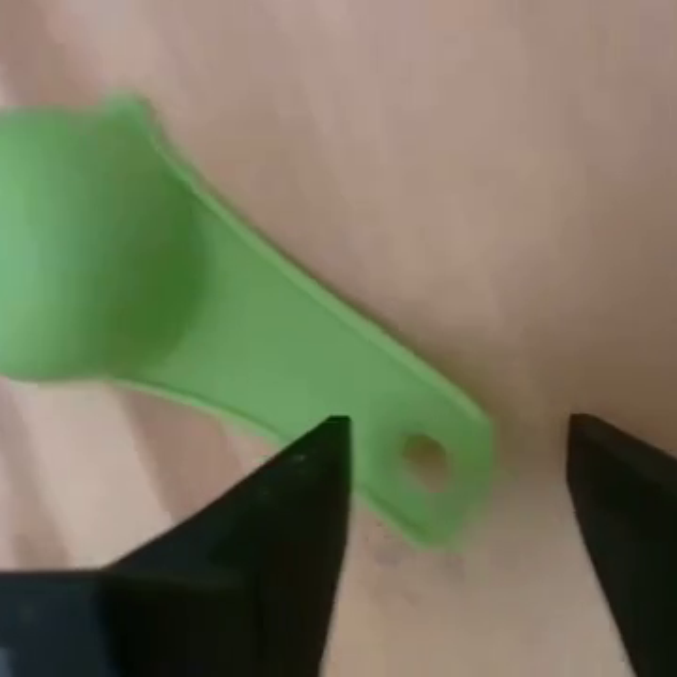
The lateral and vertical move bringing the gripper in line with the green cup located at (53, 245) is 0.07 m left and 0.03 m up.
